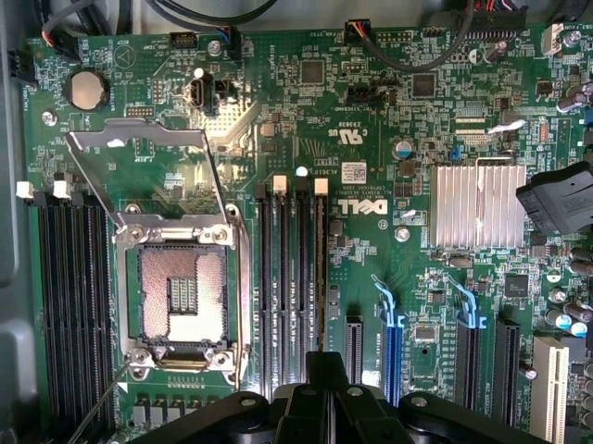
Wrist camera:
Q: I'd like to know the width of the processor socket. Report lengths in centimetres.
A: 4.8 cm
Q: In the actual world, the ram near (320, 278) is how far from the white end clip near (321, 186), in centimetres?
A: 5.1 cm
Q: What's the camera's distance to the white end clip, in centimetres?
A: 17.9 cm
